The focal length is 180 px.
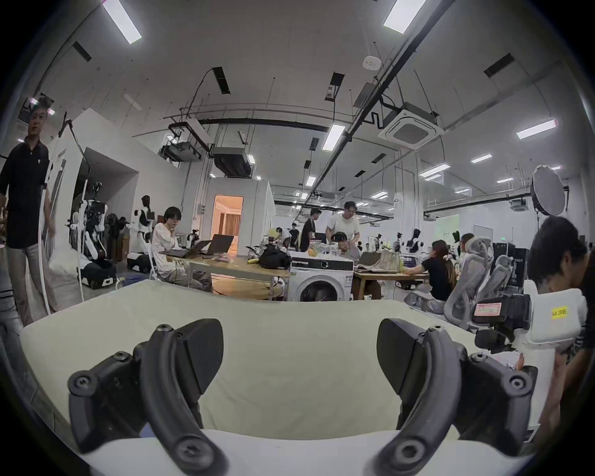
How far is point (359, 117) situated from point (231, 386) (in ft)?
13.834

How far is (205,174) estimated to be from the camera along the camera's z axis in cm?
562.3

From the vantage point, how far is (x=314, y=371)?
46.3 cm

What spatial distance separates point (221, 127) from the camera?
5.412m

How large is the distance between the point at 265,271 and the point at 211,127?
6266 millimetres

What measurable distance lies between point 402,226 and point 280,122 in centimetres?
549.7

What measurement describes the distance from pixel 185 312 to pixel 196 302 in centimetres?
16.2

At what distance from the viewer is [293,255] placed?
62.64 inches

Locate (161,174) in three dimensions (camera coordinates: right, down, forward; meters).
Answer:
(-4.156, -1.953, 4.137)

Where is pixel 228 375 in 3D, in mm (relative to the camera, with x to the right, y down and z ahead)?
(-200, 396, 387)

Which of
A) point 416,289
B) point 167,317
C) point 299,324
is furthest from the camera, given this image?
point 416,289

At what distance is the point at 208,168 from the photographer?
573.5cm

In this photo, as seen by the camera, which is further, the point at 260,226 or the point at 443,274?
the point at 260,226

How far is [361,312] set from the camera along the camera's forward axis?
3.388ft

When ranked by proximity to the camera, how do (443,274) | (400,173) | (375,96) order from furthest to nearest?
(400,173) > (375,96) > (443,274)

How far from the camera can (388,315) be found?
0.970m

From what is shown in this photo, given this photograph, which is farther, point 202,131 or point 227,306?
point 202,131

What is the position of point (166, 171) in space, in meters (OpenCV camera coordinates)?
(-4.160, -2.138, 4.353)

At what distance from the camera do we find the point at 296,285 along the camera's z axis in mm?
1505

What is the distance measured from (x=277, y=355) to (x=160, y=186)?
5.825 metres

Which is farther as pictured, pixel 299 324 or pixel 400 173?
pixel 400 173

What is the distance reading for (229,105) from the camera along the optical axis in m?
4.404

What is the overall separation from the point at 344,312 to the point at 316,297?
0.550 m
